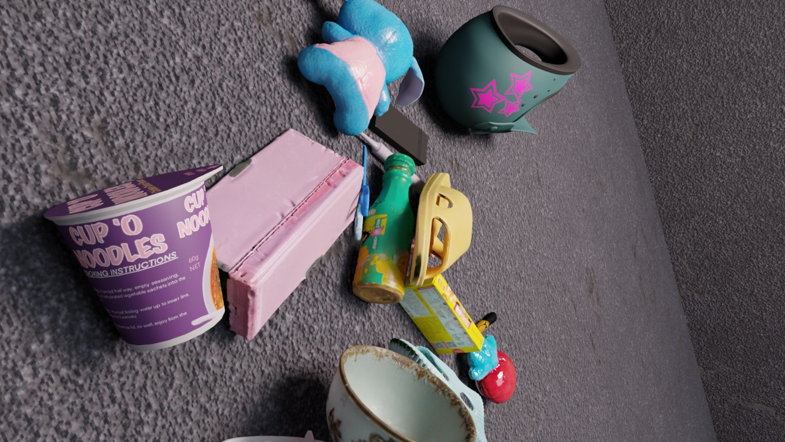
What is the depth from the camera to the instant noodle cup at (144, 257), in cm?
46.6
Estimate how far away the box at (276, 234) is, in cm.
62.1
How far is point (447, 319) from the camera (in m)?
0.80
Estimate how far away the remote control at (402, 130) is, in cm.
87.6
